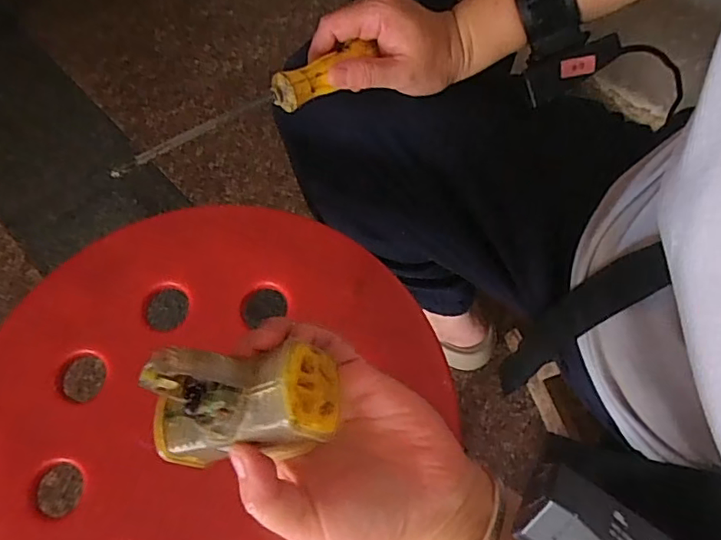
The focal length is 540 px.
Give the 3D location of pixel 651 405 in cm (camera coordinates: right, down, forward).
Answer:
(17.6, 8.2, 32.7)

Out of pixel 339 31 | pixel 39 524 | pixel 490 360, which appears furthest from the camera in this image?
pixel 490 360

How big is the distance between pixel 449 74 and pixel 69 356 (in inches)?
12.83

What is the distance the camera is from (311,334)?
257 millimetres

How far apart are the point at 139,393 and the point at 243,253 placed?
110 millimetres

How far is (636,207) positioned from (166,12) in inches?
39.61

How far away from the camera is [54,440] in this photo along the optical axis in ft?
1.07

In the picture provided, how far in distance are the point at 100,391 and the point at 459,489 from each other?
0.23 m

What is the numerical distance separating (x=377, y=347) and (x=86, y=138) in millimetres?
818

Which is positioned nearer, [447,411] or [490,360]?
[447,411]

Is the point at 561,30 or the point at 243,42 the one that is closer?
the point at 561,30

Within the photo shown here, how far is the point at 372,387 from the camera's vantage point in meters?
0.26

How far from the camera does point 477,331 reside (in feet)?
2.28

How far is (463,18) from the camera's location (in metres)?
0.39

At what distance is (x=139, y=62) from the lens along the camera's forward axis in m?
0.99

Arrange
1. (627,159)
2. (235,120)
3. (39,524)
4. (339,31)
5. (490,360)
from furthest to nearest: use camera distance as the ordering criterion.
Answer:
(235,120), (490,360), (627,159), (339,31), (39,524)

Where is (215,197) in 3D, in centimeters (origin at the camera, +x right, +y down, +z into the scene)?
(-23.8, -11.9, 88.6)

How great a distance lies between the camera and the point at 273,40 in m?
1.01

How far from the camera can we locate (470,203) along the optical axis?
43.5 cm

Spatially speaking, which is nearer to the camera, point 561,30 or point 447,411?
point 447,411

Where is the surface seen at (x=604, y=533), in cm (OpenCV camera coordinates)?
(9.2, 10.0, 20.4)

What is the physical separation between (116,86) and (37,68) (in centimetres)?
16.1

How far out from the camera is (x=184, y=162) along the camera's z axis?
3.005 feet
